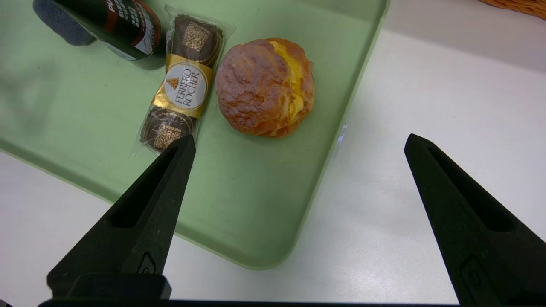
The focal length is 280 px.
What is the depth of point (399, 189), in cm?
22.3
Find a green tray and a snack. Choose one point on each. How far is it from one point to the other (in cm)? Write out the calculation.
Green tray: pixel (76, 94), depth ≈ 27.0 cm
Snack: pixel (264, 75), depth ≈ 18.3 cm
Difference in the image plane ≈ 18.8 cm
Depth difference = 27.0 - 18.3 = 8.7 cm
Total distance = √(difference in the image plane² + depth difference²) = √(18.8² + 8.7²) = 20.7 cm
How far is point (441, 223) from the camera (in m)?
0.090
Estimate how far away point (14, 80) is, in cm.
28.2
